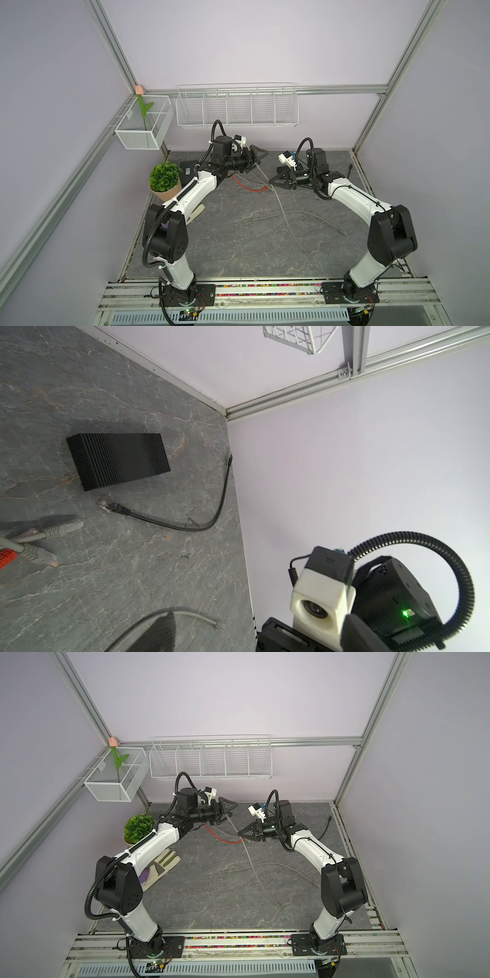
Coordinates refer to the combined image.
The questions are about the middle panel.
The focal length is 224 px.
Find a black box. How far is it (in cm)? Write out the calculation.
Location: (119, 461)
Edges: (74, 464), (162, 443)
Size in the image = √((162 - 74)² + (464 - 443)²) = 90 px
True size ≈ 13.8 cm
Distance = focal length × true size / size in the image = 224 × 13.8 / 90 = 34.3 cm
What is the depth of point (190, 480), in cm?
50.7
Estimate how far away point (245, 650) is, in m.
0.63
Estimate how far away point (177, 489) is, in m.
0.46
